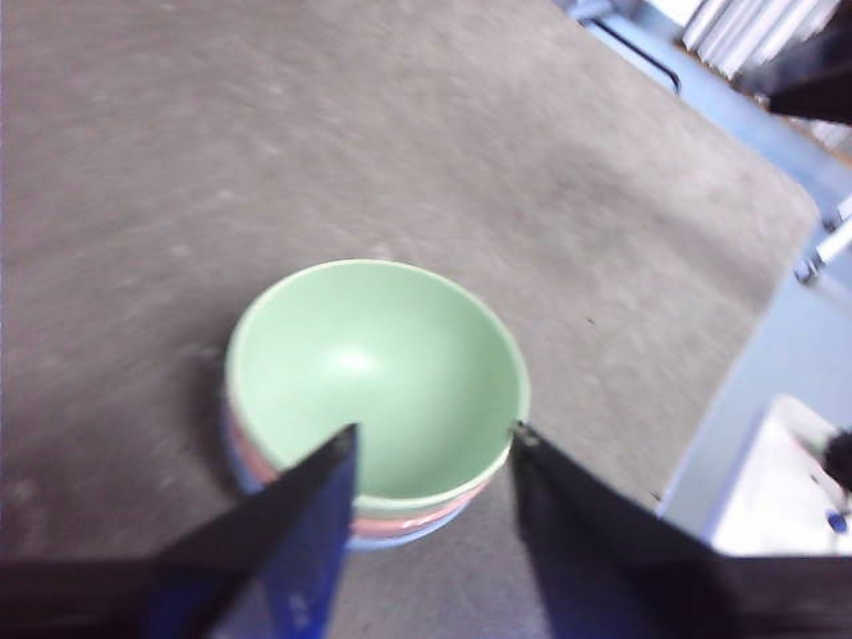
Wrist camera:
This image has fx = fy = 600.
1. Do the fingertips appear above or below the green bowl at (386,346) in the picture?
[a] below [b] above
a
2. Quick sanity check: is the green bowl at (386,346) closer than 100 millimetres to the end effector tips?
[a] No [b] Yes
a
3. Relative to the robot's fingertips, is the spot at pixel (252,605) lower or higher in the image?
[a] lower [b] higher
a
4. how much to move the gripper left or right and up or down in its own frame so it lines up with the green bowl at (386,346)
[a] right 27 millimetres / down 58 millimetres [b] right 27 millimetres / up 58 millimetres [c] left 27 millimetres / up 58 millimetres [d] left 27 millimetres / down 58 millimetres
d
